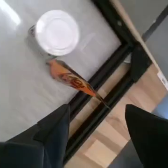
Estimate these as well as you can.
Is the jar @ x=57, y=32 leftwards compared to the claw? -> yes
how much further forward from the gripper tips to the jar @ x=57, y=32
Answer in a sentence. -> Measured along the approach axis, the fingertips are short of the jar @ x=57, y=32 by 66 mm.
